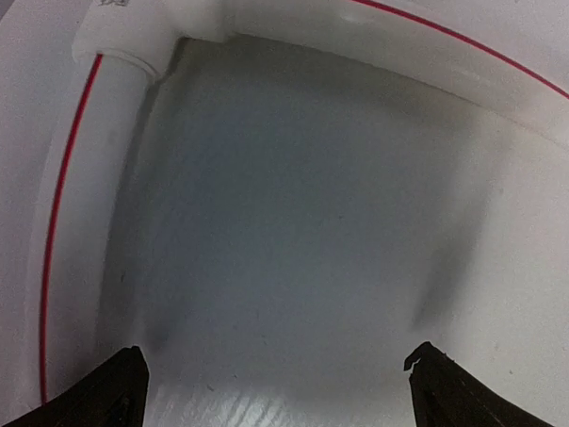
Which of the spot at pixel (137,94) and the spot at pixel (443,230) is at the front, depth-wise? The spot at pixel (137,94).
The spot at pixel (181,30) — depth? 9.3 cm.
depth from camera for the spot at pixel (517,377) 11.6 cm.
